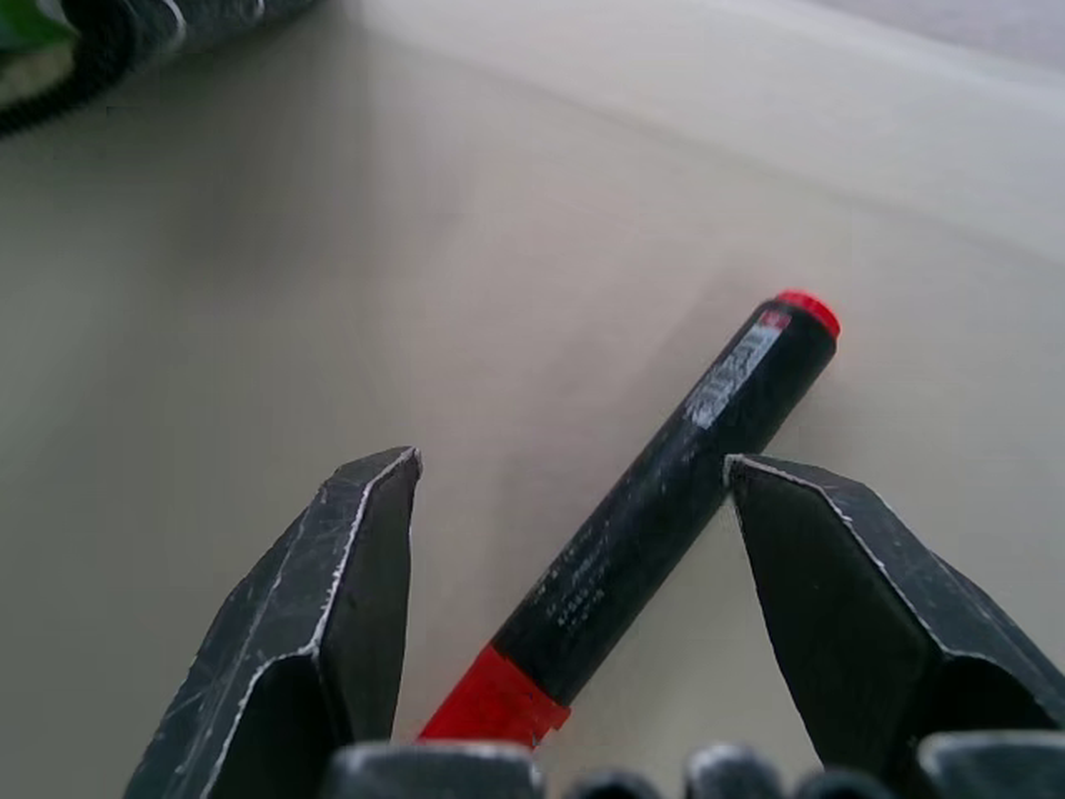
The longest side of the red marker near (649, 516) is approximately 4.1in.
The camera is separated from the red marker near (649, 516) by 4.7in.
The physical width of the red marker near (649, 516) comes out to 0.7in.
